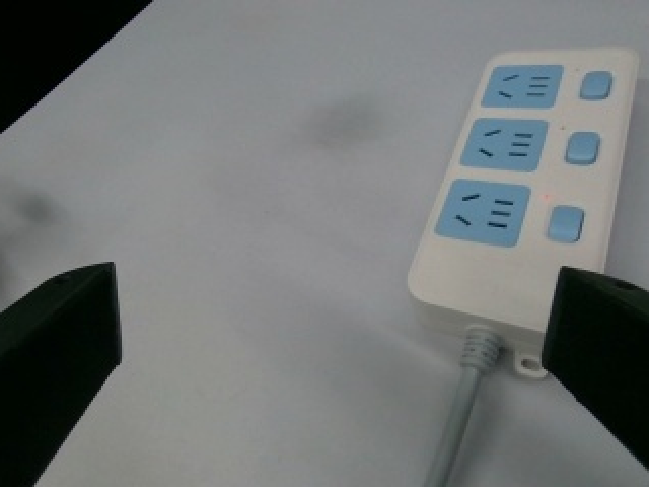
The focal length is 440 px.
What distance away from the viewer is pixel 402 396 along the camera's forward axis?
0.195 m

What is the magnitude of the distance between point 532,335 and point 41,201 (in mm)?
398

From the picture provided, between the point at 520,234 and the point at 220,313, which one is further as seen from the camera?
the point at 220,313

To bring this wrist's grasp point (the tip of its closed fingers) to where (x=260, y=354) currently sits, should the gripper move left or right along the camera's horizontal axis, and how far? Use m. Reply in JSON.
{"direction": "left", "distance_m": 0.032}

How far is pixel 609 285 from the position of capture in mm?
85

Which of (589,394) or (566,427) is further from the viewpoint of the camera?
(566,427)

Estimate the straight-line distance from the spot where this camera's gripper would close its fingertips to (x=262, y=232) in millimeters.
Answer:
166

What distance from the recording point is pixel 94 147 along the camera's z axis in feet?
1.320

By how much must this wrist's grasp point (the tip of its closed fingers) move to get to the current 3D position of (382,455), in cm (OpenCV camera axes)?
(2.5, 8.1, 7.1)

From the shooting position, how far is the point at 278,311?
238 millimetres

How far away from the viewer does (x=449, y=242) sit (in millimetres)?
199

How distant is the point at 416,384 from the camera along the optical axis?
0.644 feet

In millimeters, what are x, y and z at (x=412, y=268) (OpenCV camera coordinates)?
(38, 11, 198)

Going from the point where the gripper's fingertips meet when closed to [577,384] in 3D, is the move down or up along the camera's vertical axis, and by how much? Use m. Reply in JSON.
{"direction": "down", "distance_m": 0.021}

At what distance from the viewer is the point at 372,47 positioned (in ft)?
1.146

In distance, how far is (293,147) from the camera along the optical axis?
31.1 cm

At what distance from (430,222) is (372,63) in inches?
7.12

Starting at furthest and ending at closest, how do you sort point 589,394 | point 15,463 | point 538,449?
point 538,449, point 589,394, point 15,463

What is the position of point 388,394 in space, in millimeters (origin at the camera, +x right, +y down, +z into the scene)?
(28, 67, 197)

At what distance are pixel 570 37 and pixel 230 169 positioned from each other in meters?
0.237

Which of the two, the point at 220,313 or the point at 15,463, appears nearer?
the point at 15,463

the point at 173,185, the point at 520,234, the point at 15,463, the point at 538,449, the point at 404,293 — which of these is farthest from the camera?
the point at 173,185

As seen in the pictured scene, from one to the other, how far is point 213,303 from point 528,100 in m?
0.201

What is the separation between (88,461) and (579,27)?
0.387m

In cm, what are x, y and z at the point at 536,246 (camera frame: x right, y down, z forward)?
(8.5, 0.1, 18.6)

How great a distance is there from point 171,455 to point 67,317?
0.169 metres

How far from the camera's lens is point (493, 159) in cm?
21.7
